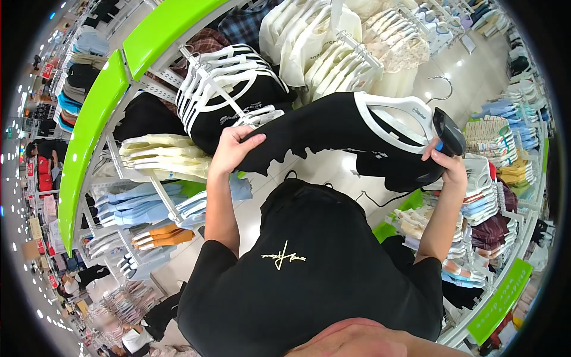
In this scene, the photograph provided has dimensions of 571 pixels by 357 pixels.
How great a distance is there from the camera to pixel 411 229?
0.723 m

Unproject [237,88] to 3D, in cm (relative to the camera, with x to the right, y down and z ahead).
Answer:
(-14.5, -29.1, 52.7)

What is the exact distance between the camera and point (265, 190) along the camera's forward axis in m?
1.572

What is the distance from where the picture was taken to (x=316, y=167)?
1525 millimetres

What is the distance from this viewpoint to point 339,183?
4.867 ft

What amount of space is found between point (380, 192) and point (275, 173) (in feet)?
3.166

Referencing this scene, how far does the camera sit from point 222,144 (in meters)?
0.393

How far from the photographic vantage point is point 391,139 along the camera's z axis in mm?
326

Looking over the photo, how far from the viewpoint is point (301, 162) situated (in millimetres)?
1559

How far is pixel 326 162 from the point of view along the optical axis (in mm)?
1483

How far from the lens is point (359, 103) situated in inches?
12.11

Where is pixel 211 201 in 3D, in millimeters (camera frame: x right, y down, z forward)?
(-171, 56, 416)

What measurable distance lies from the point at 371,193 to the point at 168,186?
5.169ft

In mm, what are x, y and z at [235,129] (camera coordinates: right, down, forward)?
(-108, -113, 400)

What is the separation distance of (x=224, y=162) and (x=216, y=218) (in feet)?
0.460

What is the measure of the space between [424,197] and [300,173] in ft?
3.561

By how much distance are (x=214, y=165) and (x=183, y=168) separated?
0.740 ft
